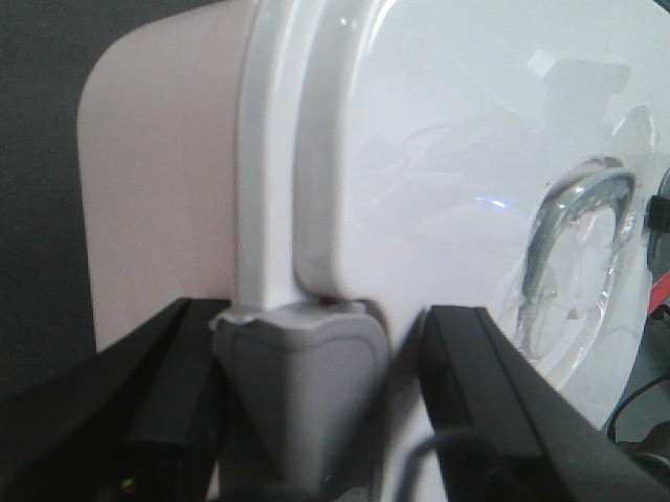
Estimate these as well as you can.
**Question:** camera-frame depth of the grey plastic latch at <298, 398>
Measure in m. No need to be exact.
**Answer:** The camera is 0.08 m from the grey plastic latch at <298, 398>.

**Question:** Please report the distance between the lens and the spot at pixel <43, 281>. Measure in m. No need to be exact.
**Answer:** Looks like 0.31 m.

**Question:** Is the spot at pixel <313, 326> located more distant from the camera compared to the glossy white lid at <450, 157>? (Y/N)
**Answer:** N

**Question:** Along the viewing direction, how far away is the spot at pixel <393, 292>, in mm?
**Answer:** Approximately 102 mm.

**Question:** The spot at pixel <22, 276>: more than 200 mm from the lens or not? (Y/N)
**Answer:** Y

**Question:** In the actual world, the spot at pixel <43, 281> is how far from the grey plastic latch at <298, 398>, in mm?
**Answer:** ~276 mm

